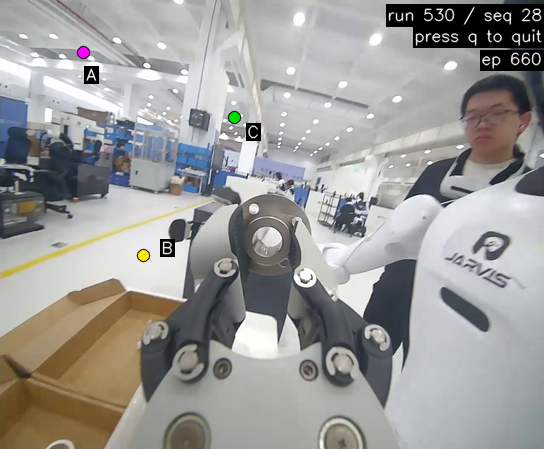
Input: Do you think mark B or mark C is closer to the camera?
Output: mark B
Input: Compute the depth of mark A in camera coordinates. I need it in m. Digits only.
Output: 6.14
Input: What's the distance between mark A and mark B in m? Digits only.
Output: 8.71
